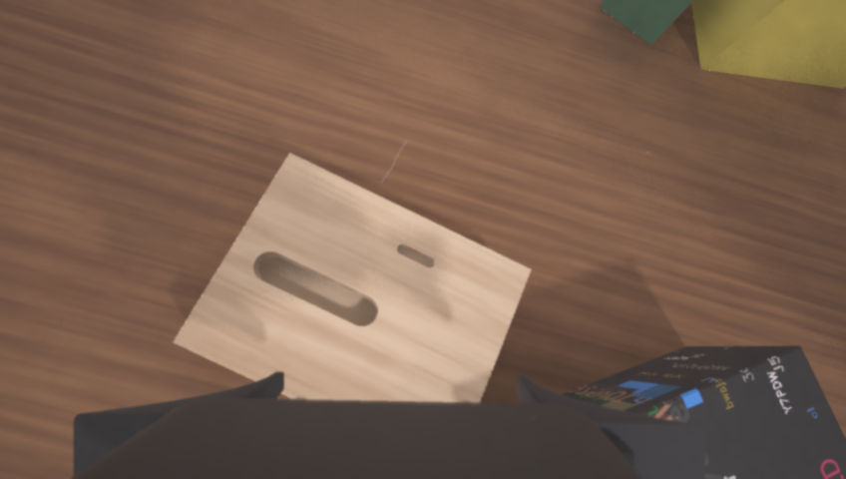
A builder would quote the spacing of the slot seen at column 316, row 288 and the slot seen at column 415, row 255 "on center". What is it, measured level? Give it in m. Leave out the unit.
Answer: 0.04
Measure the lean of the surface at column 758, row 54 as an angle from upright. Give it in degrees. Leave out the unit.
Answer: 0
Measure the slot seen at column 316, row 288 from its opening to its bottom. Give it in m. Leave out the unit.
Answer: 0.01
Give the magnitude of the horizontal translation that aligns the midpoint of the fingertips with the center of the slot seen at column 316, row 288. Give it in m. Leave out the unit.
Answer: 0.05
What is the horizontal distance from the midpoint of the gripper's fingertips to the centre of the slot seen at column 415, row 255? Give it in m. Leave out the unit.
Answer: 0.05
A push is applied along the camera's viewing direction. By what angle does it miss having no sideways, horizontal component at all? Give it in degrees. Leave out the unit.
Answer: 16
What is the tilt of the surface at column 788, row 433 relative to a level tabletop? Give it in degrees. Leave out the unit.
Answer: 0
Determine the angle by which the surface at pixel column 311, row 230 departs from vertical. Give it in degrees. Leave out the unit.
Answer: 90
